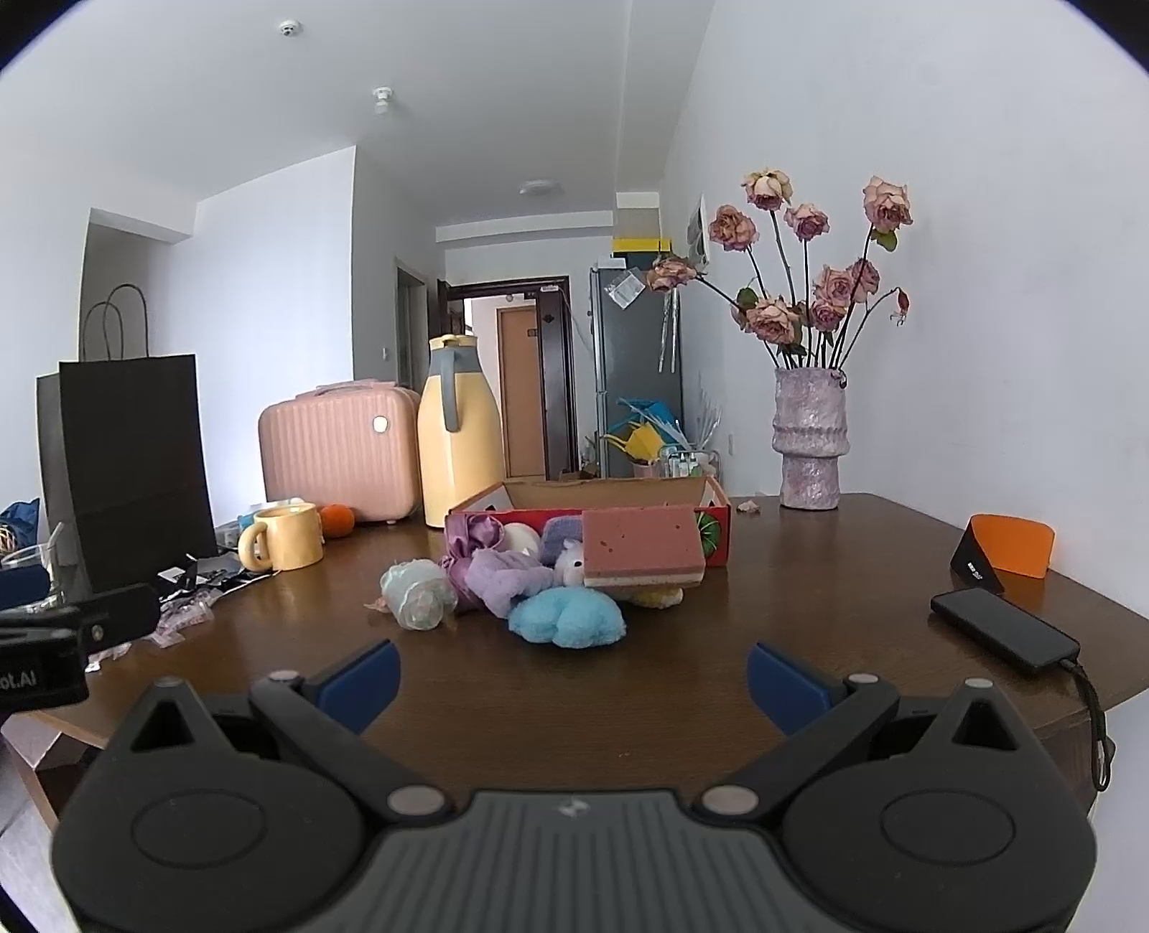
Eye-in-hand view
If paper is unrolled rightward across the image from beyond both, which of the blue plush at (572, 616) or the phone at (1007, 629) vanishes under it second?
(A) the phone
(B) the blue plush
A
If you flipped this picture across its vertical axis, on which side of the blue plush at (572, 616) would the phone at (1007, 629) be: left or right?
(A) left
(B) right
A
